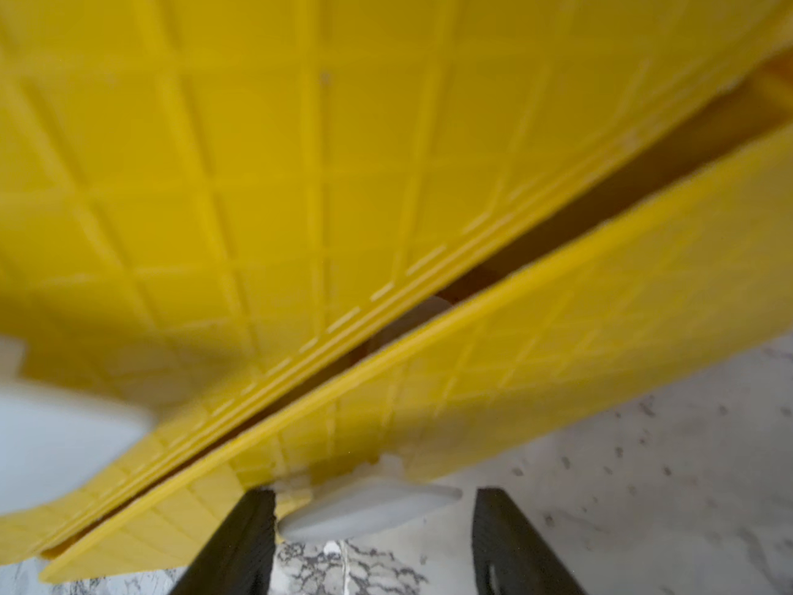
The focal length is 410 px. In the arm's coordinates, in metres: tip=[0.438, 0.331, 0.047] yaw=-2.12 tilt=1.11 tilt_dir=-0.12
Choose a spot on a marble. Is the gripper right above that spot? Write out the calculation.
Marble: pixel (740, 505)
Where the gripper would land: (364, 517)
Gap right in the picture: about 0.068 m
Gap up in the picture: about 0.003 m
Picture right, in the arm's axes = (cos(yaw), sin(yaw)) = (cos(-2.12), sin(-2.12)) = (-0.522, -0.853)
Picture up, in the arm's axes = (-sin(yaw), cos(yaw)) = (0.853, -0.522)
Move = gap right * picture right + gap up * picture up = 0.068 * (-0.522, -0.853) + 0.003 * (0.853, -0.522) = (-0.033, -0.060) m
Goal = tip + move = (0.438, 0.331) + (-0.033, -0.060) = (0.405, 0.271) m
Distance to move = sqrt((-0.033)^2 + (-0.060)^2) = 0.068 m
Lined up (within 0.02 m)? 0.068 >= 0.02, so no
